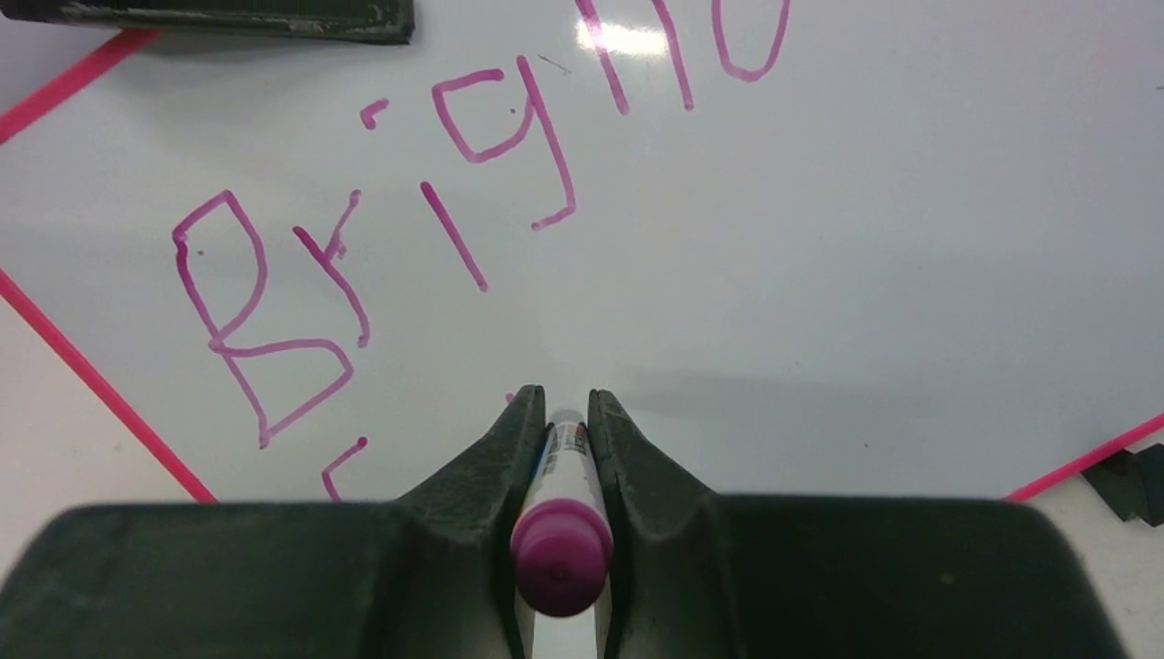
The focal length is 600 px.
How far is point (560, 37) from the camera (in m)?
0.176
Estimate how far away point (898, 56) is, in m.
0.184
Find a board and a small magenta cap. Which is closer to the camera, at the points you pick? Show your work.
Board: pixel (781, 216), depth ≈ 19.4 cm
Small magenta cap: pixel (559, 548), depth ≈ 7.2 cm
Depths: 7.2 < 19.4
Answer: small magenta cap
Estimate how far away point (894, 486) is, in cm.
22.5
